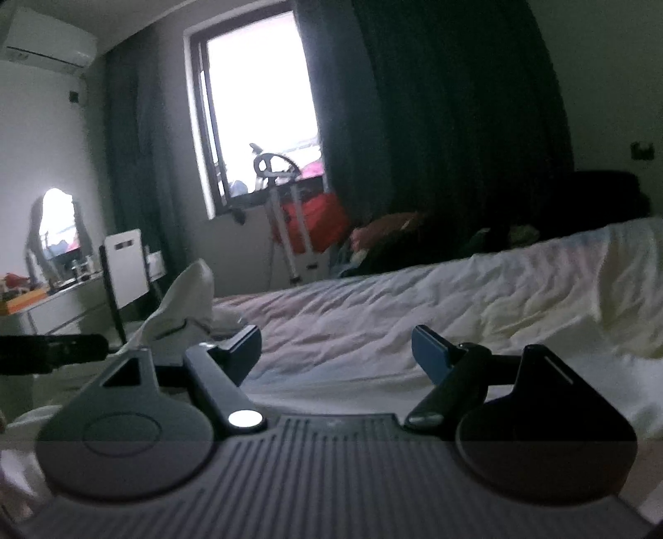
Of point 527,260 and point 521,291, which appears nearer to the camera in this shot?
point 521,291

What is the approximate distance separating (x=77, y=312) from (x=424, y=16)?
239.2cm

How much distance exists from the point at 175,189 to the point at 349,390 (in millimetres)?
1936

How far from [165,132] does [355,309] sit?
74.69 inches

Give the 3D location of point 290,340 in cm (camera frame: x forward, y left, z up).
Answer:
(54.8, 8.8, -14.5)

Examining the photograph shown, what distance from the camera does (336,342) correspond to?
0.509 metres

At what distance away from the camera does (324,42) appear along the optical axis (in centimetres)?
145.4

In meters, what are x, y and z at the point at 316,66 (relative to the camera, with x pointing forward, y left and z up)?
(1.494, 0.122, 1.093)

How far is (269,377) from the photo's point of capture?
43.7 cm

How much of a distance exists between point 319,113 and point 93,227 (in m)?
1.612

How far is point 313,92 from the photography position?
153.1 centimetres

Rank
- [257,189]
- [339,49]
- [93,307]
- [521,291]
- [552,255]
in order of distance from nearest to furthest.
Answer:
[521,291] < [552,255] < [93,307] < [339,49] < [257,189]

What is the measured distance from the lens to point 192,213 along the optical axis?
6.074 feet

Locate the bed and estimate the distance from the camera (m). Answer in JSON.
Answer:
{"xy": [414, 315], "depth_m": 0.533}

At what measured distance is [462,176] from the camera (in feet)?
5.078

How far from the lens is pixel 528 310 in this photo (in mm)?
442

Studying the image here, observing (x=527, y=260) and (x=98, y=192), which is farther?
(x=98, y=192)

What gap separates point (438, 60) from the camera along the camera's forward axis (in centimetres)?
140.6
